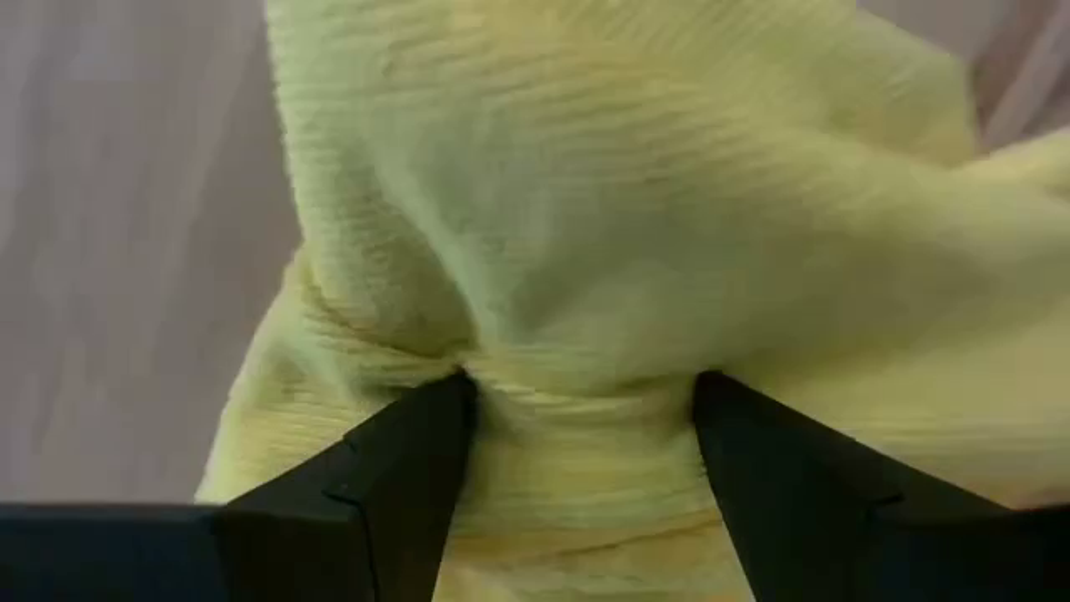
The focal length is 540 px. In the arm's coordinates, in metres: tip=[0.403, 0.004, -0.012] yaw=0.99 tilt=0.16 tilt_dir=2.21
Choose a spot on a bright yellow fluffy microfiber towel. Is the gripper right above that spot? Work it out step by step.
Bright yellow fluffy microfiber towel: at (637, 193)
Going straight down, the gripper lands at: (588, 400)
Offset right in the image ~ 0.004 m
Offset up in the image ~ 0.041 m
Image right, in the arm's axes = (cos(yaw), sin(yaw)) = (cos(0.99), sin(0.99)) = (0.549, 0.836)
Image up, in the arm's axes = (-sin(yaw), cos(yaw)) = (-0.836, 0.549)
Move = offset right * image right + offset up * image up = 0.004 * (0.549, 0.836) + 0.041 * (-0.836, 0.549) = (-0.032, 0.026) m
New position = tip + move = (0.403, 0.004) + (-0.032, 0.026) = (0.371, 0.030) m
Length of the move = sqrt((-0.032)**2 + 0.026**2) = 0.041 m
Lined up (within 0.02 m)? 0.041 >= 0.02, so no
